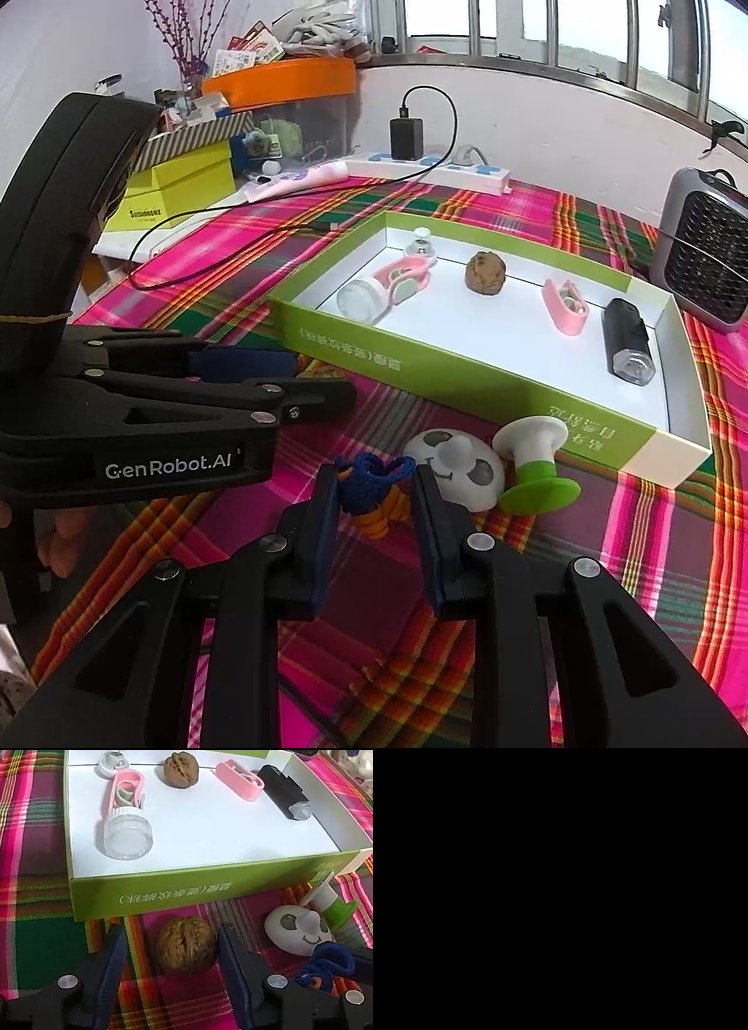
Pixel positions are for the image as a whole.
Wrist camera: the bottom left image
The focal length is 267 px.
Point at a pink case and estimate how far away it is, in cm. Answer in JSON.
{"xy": [240, 781], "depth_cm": 22.5}
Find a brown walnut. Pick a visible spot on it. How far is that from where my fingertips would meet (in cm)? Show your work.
Where the fingertips would meet: pixel (171, 932), depth ~ 13.1 cm
Brown walnut: pixel (187, 951), depth ~ 10.7 cm
Ahead = object depth - fingertip depth = 10.7 - 13.1 = -2.4 cm
Right of the fingertips ~ 0.7 cm
Down from the fingertips ~ 0.3 cm
Straight-line distance = sqrt(ahead**2 + right**2 + down**2) = sqrt((-2.4)**2 + 0.7**2 + 0.3**2) = 2.5 cm
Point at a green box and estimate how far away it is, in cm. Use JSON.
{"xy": [215, 887], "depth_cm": 13.5}
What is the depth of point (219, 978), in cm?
12.5
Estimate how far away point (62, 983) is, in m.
0.07
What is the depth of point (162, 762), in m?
0.23
